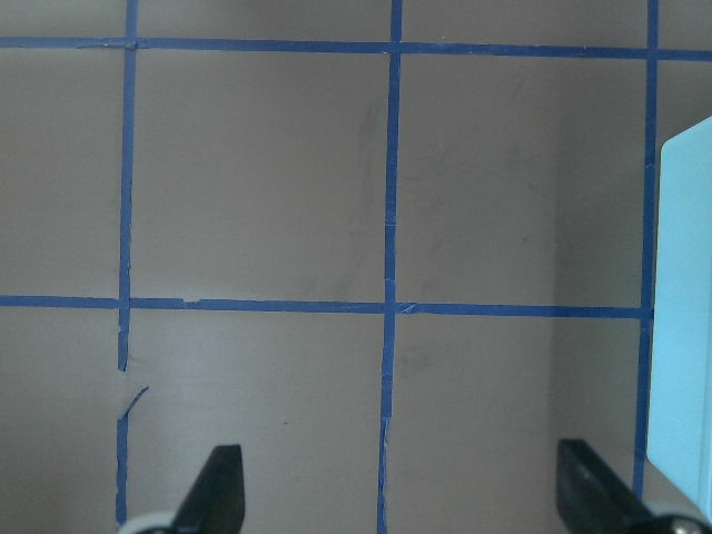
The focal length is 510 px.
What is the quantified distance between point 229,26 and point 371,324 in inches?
12.02

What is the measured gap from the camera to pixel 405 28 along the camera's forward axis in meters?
0.474

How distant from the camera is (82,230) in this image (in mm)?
478

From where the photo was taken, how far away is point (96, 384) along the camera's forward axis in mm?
482

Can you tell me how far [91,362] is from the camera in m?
0.482

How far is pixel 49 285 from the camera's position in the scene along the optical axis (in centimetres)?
48.0

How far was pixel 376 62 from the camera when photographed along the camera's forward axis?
0.474 m

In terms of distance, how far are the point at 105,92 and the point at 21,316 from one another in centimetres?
22.3

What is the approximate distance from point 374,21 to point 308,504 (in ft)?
1.493

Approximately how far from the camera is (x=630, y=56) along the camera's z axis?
47.4 cm

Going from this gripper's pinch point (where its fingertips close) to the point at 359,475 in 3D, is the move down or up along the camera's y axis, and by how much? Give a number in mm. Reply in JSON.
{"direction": "down", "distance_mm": 140}

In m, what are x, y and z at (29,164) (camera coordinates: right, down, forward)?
(-0.310, -0.093, 0.477)

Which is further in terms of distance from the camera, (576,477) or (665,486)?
(665,486)

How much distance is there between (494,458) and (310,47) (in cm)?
42.1

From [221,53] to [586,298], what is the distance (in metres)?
0.408

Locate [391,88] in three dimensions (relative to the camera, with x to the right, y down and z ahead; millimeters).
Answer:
(26, -162, 475)

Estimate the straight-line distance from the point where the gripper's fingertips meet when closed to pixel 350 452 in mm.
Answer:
346

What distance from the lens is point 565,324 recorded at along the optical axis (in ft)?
1.577

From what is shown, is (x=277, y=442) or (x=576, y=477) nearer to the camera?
(x=576, y=477)

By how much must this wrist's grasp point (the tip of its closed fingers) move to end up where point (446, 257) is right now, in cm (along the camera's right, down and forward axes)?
(6.7, -6.6, 31.9)

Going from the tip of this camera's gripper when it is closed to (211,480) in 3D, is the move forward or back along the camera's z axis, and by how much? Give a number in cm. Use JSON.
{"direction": "back", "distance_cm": 3.6}

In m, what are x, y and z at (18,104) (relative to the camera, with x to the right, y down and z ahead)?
(-0.320, -0.149, 0.475)

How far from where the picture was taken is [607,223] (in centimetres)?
47.8

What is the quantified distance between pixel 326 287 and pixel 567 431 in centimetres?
26.4

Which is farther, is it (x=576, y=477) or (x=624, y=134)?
(x=624, y=134)
